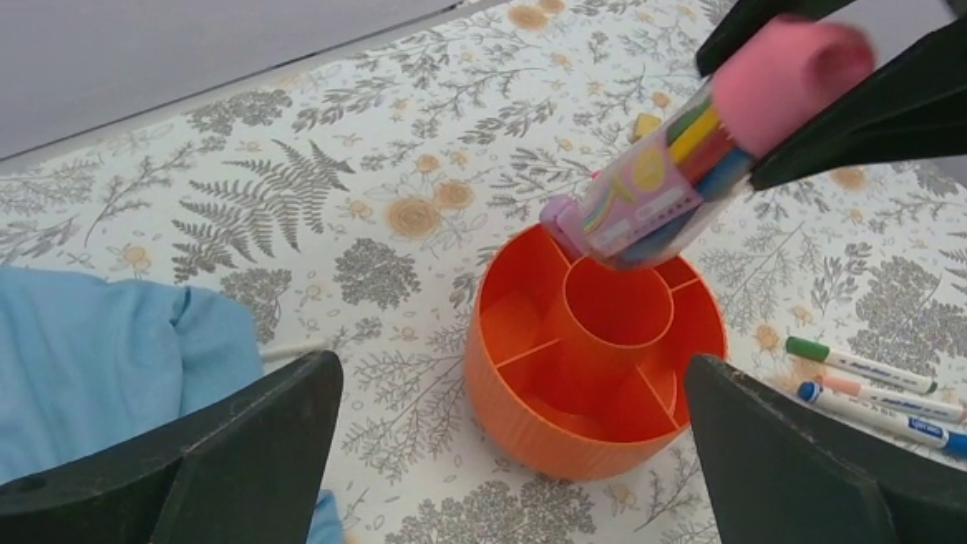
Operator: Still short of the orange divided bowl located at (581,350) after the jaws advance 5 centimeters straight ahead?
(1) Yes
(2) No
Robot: 1
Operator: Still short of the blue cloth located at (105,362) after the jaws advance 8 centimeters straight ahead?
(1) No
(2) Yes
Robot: 2
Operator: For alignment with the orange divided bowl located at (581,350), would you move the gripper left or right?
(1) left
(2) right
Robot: 2
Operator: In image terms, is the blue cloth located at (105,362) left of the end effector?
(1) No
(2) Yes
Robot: 2
